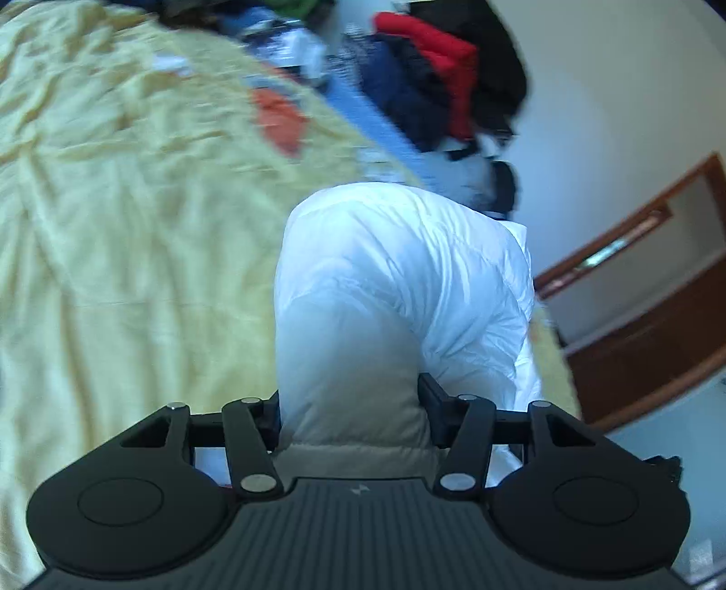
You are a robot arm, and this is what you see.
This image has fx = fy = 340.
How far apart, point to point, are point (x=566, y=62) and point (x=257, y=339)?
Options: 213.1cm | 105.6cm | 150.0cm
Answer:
213.1cm
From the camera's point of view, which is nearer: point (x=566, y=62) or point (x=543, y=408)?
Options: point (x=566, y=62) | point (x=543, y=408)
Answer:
point (x=543, y=408)
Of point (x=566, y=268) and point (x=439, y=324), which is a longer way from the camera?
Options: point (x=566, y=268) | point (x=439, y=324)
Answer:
point (x=566, y=268)
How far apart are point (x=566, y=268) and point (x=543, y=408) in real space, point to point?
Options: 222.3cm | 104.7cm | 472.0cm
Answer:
222.3cm
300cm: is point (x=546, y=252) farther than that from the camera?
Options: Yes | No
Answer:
No
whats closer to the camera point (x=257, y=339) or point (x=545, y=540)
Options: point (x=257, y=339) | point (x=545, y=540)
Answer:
point (x=545, y=540)
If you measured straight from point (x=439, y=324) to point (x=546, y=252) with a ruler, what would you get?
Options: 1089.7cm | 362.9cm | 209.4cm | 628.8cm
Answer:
209.4cm
